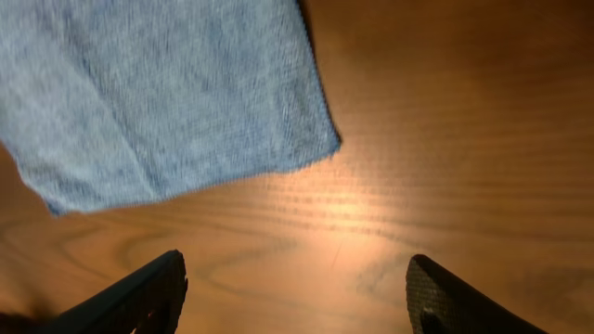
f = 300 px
deeper of pixel (173, 182) and pixel (333, 79):
Pixel (173, 182).
pixel (287, 266) camera distance:
0.215 m.
pixel (46, 130)/pixel (260, 71) closer to camera:
Pixel (260, 71).
pixel (36, 145) observed depth:
0.256 m.
line length pixel (260, 71) to pixel (287, 266):
0.134 m.
depth reading for pixel (195, 275):
0.258 m.
